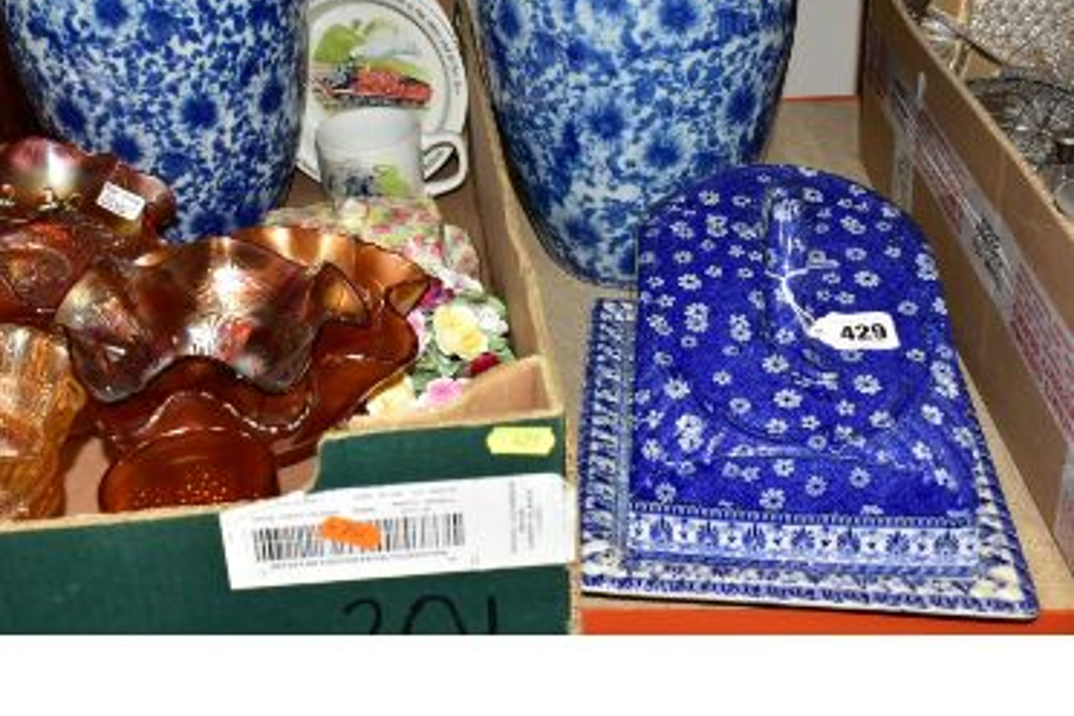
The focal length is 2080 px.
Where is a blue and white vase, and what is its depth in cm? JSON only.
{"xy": [630, 21], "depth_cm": 117.3}
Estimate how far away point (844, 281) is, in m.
1.10
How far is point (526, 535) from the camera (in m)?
0.94
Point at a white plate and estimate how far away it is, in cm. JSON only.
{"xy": [379, 50], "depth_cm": 141.7}
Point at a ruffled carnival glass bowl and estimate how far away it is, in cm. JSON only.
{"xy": [267, 414], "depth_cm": 106.7}
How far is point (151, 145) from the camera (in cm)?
123.4
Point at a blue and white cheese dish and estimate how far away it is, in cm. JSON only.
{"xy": [792, 414], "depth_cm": 104.1}
